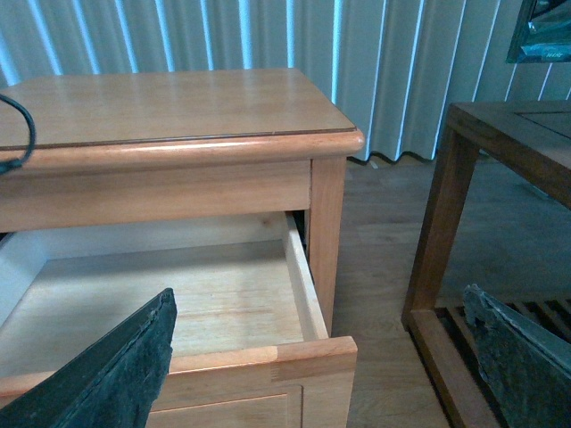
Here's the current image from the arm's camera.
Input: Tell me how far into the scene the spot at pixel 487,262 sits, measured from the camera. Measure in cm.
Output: 99.1
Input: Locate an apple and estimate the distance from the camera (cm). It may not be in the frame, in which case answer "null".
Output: null
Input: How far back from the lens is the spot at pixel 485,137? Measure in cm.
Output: 46.1
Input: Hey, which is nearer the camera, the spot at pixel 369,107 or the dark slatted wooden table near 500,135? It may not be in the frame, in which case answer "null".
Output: dark slatted wooden table near 500,135
